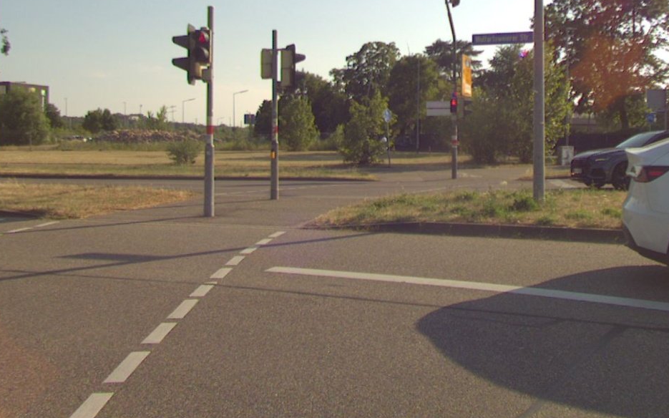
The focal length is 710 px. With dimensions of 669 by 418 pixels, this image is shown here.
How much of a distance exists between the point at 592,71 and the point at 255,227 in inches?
2861

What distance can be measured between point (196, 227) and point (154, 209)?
9.04 ft

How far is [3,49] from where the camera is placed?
3350 centimetres

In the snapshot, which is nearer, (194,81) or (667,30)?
(194,81)

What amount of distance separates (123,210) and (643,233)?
9.78m

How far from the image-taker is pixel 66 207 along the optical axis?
43.6 feet

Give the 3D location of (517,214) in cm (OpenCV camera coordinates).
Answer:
(267, 7, 1031)

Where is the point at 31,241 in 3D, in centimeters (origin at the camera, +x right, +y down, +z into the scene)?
(-397, 39, 972)

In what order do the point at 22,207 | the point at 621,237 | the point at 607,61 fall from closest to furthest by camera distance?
the point at 621,237 → the point at 22,207 → the point at 607,61

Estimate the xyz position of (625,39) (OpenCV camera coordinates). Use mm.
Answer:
(28652, -16142, 67475)

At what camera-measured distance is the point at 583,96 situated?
7695cm

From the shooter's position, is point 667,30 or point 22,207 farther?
point 667,30

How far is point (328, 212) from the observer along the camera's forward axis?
1287 centimetres

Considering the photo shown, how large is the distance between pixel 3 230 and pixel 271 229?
3.88 meters

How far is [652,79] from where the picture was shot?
72.5 meters

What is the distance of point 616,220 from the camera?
6.40 metres

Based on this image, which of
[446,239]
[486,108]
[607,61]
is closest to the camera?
[446,239]

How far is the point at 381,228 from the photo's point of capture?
10.3 metres

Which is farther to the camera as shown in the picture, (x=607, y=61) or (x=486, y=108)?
(x=607, y=61)

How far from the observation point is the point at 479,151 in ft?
122

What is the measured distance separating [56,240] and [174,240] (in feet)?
5.27

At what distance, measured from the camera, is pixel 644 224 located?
20.3 feet

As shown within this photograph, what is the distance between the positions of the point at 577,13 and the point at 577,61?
483 centimetres
